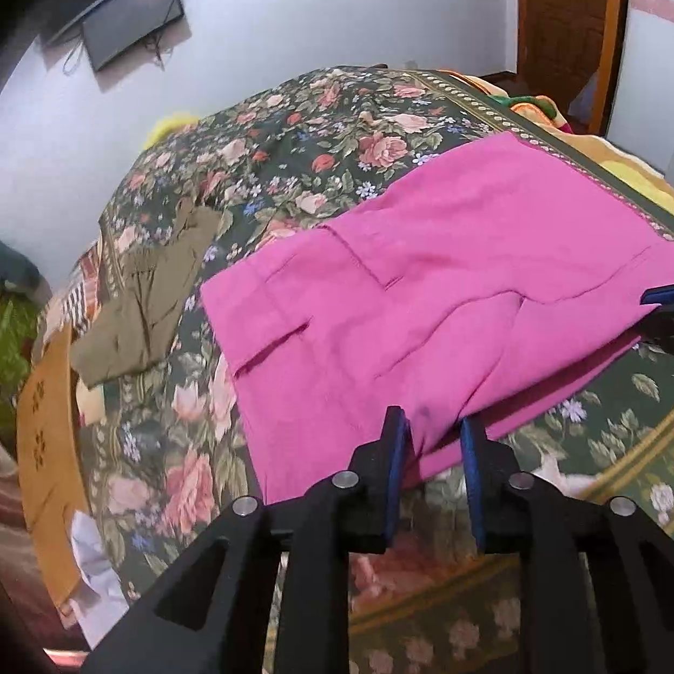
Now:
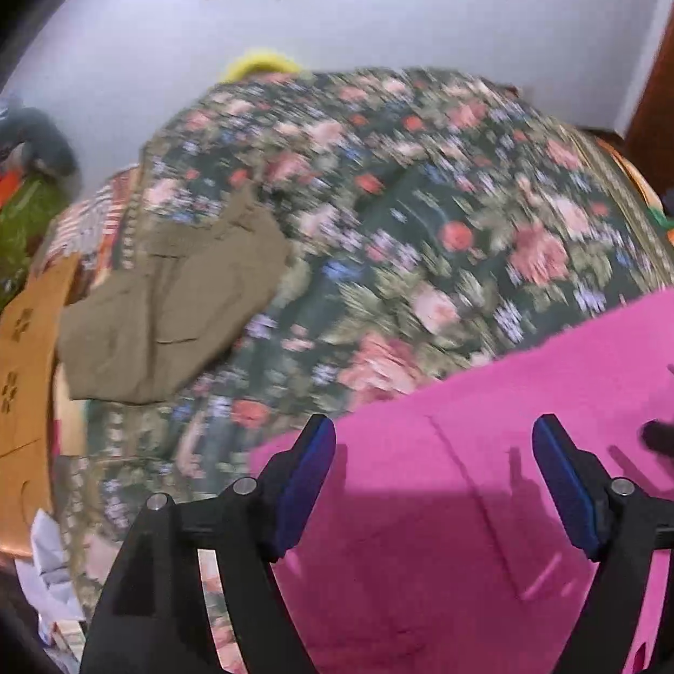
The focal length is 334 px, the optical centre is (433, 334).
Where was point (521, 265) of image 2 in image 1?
[369, 160]
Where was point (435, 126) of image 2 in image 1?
[308, 113]
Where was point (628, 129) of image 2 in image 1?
[517, 63]
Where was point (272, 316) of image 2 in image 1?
[215, 245]
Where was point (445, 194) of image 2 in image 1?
[312, 144]
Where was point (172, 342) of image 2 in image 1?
[159, 320]
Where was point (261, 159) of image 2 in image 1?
[192, 185]
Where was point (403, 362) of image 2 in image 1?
[290, 226]
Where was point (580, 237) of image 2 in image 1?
[417, 130]
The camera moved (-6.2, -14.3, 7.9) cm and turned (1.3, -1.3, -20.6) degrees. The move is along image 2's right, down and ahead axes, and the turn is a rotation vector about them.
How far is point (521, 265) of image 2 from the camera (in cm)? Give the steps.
Same point in image 1: (369, 160)
Lens distortion: too large to triangulate
Estimated depth ~ 25.5 cm
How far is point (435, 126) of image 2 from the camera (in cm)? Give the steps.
Same point in image 1: (308, 113)
Lens distortion: too large to triangulate
Estimated depth ~ 39.7 cm
